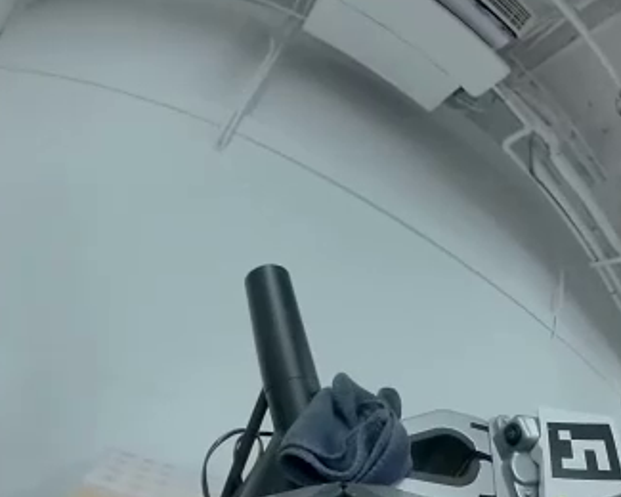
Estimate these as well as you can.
nearer item, the spot at 539,331 vs the spot at 214,85 = spot at 214,85
Euclidean distance the spot at 600,293 to the spot at 94,408 (metres) = 4.45
distance from camera to the spot at 497,228 (metres) = 1.89
further back: the spot at 325,83 or the spot at 600,293 = spot at 600,293
estimated 3D distance, the spot at 442,176 to the spot at 539,331 (metres) = 1.39
